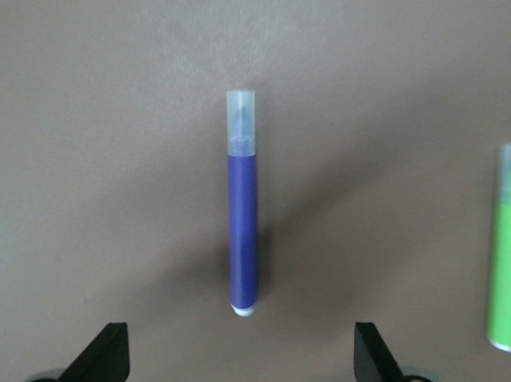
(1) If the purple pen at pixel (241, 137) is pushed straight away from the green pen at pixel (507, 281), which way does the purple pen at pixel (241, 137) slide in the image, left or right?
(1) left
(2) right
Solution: 1
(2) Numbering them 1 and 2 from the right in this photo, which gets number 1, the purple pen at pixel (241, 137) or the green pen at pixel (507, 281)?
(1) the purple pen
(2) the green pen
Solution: 2
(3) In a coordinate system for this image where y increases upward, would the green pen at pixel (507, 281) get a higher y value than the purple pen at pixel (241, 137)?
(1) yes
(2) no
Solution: 2
